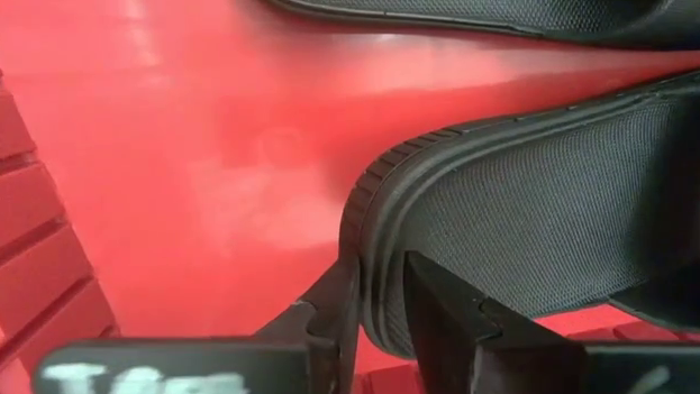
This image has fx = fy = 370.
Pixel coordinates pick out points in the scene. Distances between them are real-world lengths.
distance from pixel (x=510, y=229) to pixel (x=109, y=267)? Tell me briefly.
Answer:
Pixel (x=510, y=229) and pixel (x=109, y=267) are 7.8 in apart.
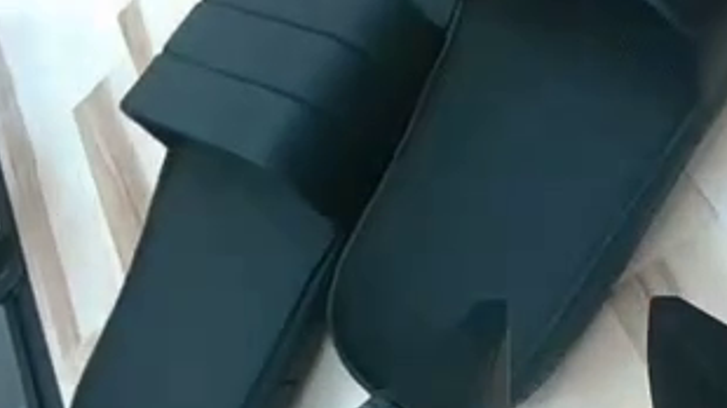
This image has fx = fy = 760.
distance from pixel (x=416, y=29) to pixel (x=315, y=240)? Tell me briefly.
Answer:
Pixel (x=416, y=29) and pixel (x=315, y=240) are 3.1 in apart.
